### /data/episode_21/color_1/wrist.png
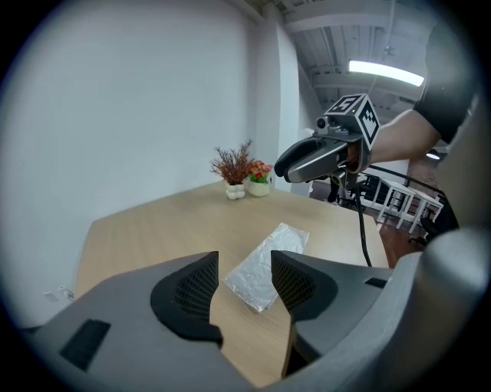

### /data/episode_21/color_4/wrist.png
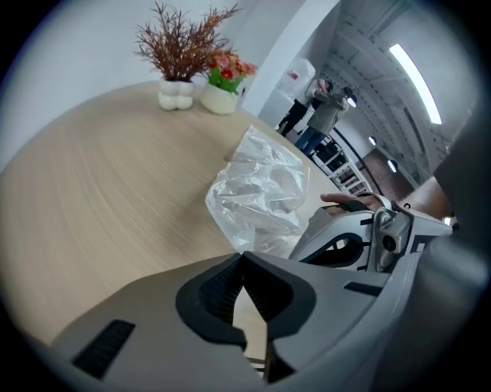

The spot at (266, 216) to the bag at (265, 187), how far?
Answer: about 6.3 cm
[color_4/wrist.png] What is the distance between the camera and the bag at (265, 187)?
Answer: about 23.8 cm
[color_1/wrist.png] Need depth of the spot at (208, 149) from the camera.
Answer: about 75.5 cm
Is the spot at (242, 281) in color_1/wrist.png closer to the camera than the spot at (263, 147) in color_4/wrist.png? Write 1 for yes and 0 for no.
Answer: 1
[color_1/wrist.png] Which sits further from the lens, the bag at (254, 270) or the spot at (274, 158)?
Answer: the spot at (274, 158)
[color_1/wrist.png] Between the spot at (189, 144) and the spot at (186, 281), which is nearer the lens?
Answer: the spot at (186, 281)
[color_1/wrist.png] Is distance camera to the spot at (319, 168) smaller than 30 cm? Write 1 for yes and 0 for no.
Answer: 1
